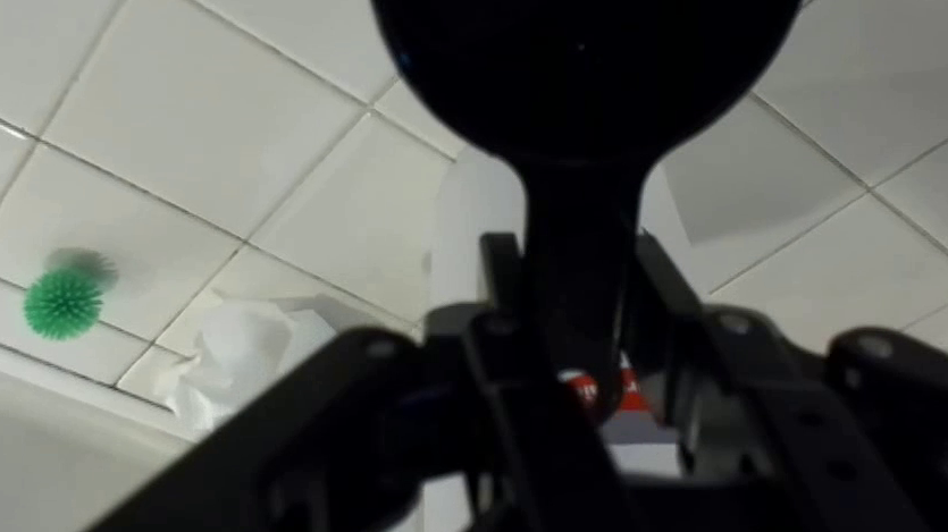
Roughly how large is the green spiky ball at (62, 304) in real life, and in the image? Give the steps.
Real size: about 3.7 cm
Edges: (62, 268), (62, 339)
Apparent size = 339 - 268 = 71 px
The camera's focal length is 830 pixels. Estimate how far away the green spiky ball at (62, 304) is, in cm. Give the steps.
Distance = focal length * real size / apparent size = 830 * 3.7 / 71 = 43.3 cm
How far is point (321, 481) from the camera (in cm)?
10.1
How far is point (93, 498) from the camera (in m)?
0.783
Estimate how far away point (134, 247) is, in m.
0.439
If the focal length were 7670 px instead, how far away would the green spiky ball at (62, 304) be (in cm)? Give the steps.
Distance = focal length * real size / apparent size = 7670 * 3.7 / 71 = 399.7 cm
